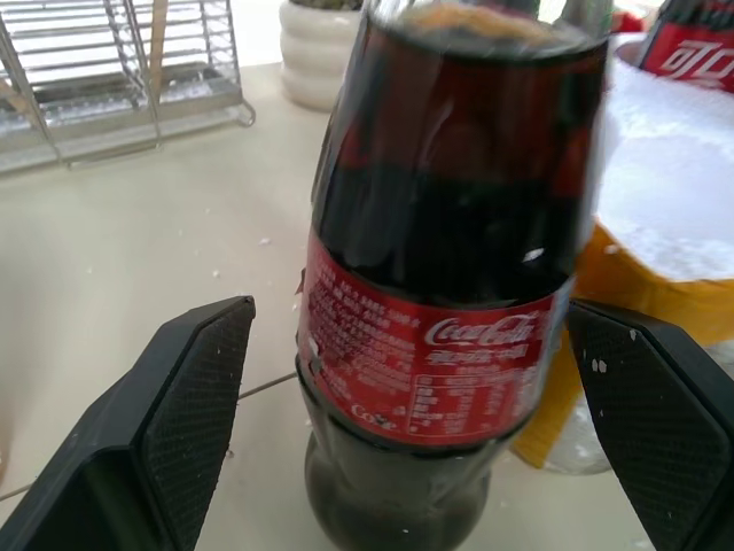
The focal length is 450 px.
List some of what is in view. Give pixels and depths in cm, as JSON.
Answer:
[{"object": "cola bottle", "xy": [443, 286], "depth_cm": 6.8}]

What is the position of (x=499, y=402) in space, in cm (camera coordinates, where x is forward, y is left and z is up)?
(8.3, -2.4, -2.3)

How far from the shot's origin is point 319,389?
0.091 metres

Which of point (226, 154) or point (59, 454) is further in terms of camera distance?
point (226, 154)

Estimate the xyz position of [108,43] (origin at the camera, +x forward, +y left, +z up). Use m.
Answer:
(0.326, 0.189, 0.171)

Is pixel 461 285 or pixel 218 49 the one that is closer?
pixel 461 285

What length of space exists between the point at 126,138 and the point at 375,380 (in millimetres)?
331

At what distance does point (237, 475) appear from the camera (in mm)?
151

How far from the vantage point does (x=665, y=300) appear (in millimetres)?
88

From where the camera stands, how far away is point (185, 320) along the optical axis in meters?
0.080

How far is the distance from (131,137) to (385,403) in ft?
1.095

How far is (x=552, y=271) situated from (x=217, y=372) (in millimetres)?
60

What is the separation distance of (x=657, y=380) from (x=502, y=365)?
0.023 metres

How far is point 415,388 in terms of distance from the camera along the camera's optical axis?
0.253 feet

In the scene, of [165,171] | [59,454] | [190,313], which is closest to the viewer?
[59,454]

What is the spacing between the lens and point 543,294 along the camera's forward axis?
2.90 inches

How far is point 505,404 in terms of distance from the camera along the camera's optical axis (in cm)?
8.4

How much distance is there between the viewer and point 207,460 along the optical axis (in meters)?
0.074
